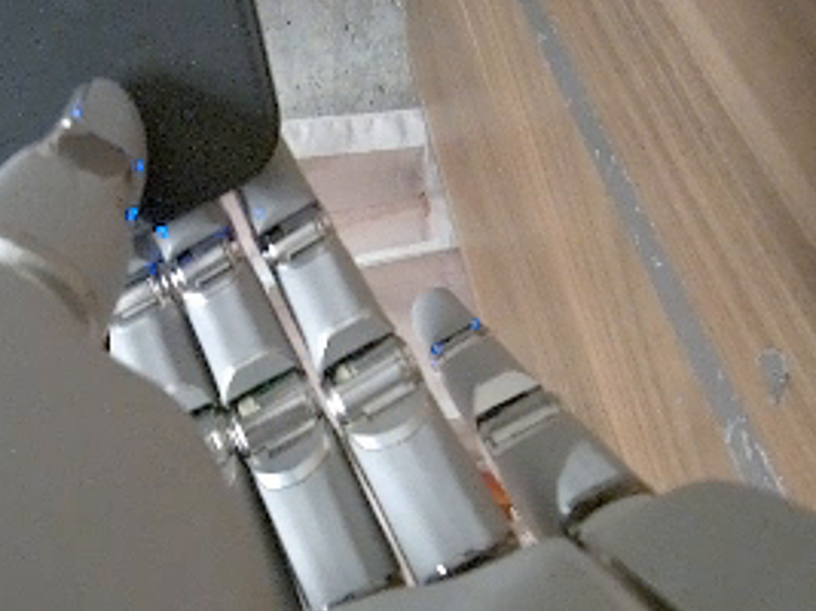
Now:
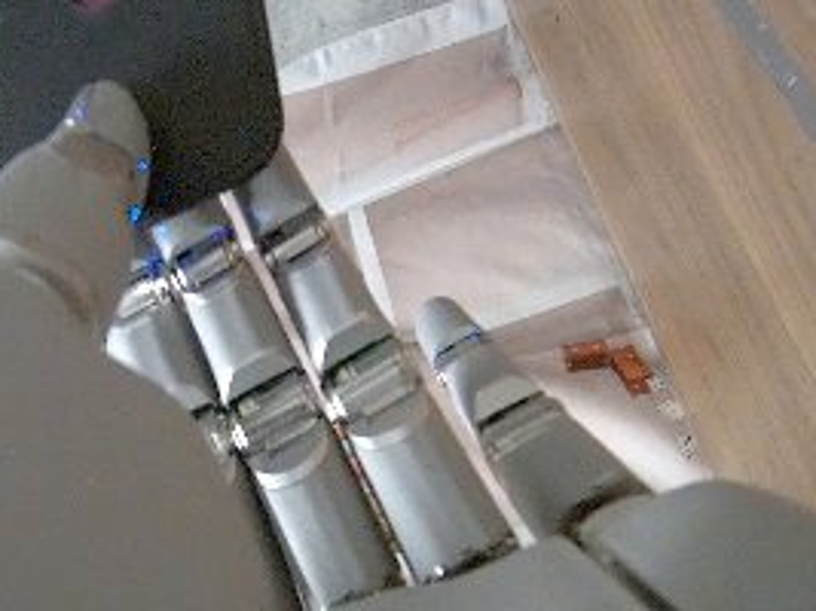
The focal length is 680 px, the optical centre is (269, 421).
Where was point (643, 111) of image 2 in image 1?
[531, 256]
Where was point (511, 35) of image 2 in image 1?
[427, 155]
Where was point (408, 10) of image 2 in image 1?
[336, 110]
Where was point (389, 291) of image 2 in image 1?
hidden
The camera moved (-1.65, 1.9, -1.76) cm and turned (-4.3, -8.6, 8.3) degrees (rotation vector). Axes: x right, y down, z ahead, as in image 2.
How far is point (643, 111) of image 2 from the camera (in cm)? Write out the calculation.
Match in image 1: (531, 256)
Lens distortion: small, but non-square pixels can throw off triangulation
Depth by eye ~ 44.5 cm
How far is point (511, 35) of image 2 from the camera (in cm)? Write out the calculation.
Match in image 1: (427, 155)
Lens distortion: small, but non-square pixels can throw off triangulation
Depth by eye ~ 71.5 cm
